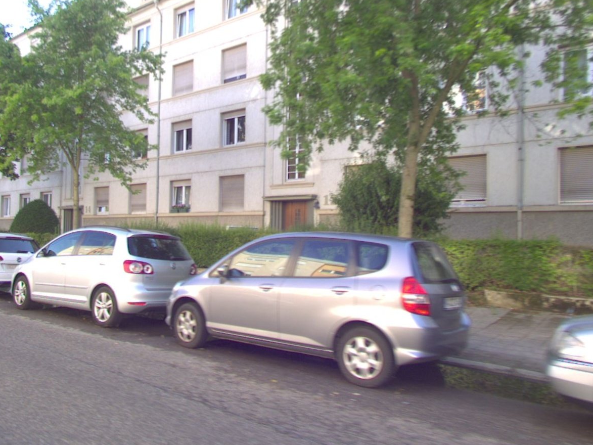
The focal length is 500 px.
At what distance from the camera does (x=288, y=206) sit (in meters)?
22.3

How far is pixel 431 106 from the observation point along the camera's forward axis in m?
10.1

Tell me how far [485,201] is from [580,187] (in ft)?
8.57

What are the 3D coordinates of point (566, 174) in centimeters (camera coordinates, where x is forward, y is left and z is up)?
(1615, -796, 139)

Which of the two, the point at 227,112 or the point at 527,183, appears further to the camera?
the point at 227,112

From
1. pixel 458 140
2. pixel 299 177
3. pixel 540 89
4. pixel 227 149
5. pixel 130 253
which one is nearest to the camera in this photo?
pixel 130 253

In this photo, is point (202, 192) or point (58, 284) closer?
point (58, 284)

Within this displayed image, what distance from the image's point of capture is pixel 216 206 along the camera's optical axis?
24039 millimetres

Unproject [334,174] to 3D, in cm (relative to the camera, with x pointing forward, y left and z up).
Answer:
(2040, -146, 186)

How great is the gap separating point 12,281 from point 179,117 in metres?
17.9

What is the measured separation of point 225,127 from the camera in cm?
2432

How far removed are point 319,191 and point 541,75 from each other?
1261cm

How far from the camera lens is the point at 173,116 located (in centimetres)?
2594

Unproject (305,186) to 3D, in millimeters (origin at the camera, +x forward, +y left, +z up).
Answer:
(21299, -306, 1483)

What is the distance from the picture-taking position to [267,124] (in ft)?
73.9

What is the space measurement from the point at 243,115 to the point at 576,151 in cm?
1300

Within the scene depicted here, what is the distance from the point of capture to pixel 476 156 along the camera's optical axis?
17.6m

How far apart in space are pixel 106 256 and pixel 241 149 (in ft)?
52.7

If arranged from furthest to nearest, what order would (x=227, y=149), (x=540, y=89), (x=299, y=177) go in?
(x=227, y=149) → (x=299, y=177) → (x=540, y=89)

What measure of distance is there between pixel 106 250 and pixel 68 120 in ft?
34.0

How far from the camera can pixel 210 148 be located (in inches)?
957

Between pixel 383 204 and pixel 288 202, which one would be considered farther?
pixel 288 202

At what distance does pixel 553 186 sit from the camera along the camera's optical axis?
637 inches
